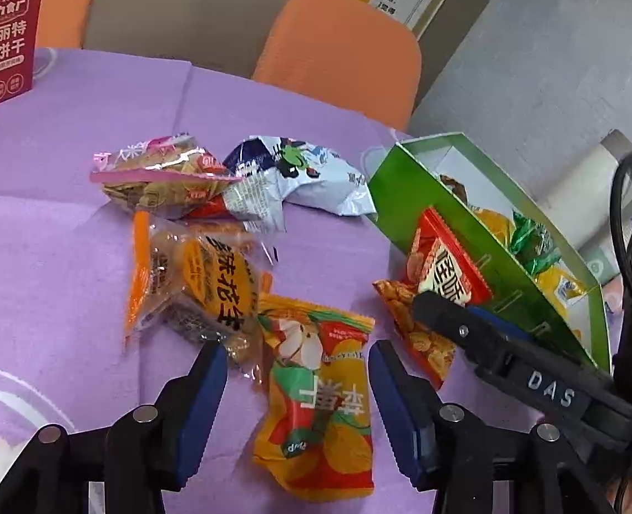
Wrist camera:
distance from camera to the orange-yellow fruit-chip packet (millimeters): 134
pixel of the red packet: (446,270)
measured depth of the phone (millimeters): Not visible
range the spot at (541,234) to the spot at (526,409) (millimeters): 148
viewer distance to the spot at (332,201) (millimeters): 254
